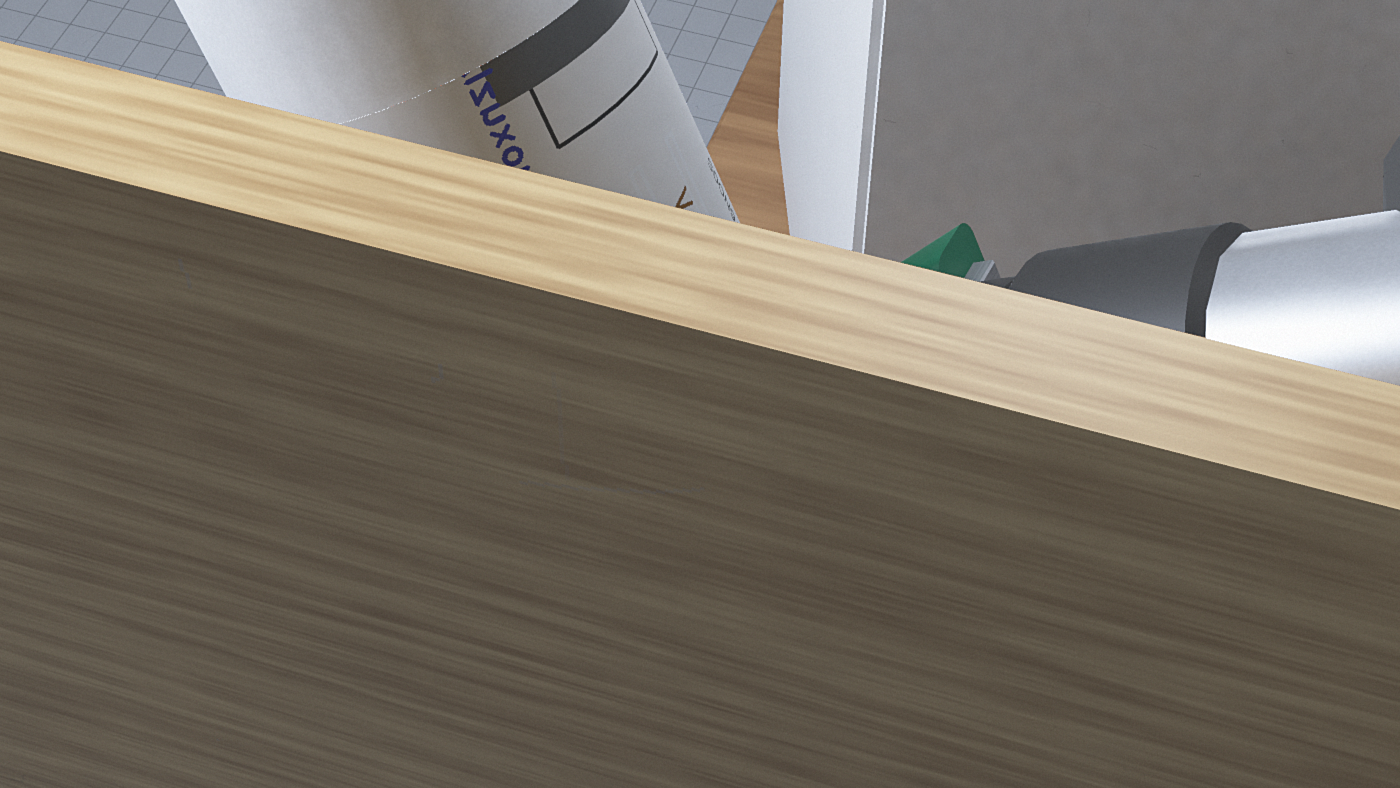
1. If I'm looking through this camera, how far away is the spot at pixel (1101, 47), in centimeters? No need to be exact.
72 cm
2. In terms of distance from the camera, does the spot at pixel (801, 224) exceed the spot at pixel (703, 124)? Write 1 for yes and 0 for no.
0
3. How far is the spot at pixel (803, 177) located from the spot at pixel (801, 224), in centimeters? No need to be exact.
2 cm
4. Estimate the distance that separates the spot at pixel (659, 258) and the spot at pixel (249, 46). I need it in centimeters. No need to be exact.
19 cm
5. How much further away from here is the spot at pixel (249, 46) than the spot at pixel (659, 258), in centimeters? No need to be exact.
16 cm
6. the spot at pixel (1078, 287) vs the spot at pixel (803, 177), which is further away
The spot at pixel (803, 177)
